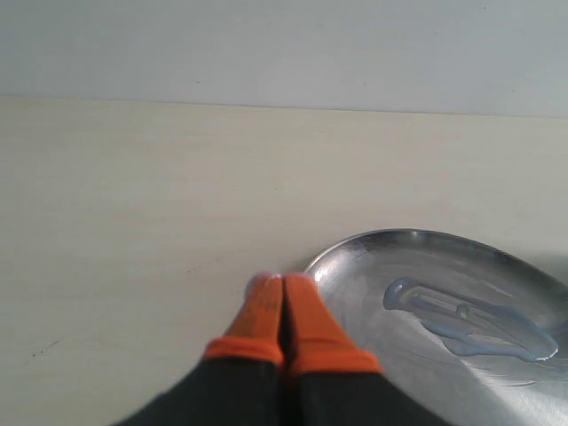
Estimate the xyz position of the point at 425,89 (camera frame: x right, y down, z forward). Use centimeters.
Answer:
(22.4, -16.3, 68.8)

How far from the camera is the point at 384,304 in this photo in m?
0.36

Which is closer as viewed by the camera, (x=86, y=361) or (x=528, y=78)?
(x=86, y=361)

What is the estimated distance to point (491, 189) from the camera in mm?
530

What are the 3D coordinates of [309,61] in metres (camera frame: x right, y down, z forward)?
(0.040, -0.192, 0.641)

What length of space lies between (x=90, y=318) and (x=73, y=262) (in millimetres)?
66

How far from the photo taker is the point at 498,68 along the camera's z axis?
68.1 centimetres

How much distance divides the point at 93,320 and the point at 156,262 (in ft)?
0.23

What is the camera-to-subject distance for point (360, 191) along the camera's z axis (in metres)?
0.50

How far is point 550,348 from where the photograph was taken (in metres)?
0.34

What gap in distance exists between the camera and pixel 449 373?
31.4 cm

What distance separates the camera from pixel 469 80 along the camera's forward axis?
2.252 ft

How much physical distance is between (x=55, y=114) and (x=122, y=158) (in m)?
0.15

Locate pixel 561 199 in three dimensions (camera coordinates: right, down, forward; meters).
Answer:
(0.333, 0.007, 0.527)

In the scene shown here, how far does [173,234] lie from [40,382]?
0.528ft

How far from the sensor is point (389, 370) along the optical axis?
311mm

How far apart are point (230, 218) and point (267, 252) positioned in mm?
60

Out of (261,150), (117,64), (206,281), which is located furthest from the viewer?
(117,64)

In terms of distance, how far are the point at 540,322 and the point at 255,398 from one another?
14.60 inches

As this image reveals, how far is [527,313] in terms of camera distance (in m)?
0.37

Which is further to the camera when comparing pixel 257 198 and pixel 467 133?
pixel 467 133

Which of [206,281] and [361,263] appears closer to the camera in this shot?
[206,281]

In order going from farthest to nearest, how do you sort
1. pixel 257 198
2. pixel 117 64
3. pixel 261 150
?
pixel 117 64
pixel 261 150
pixel 257 198
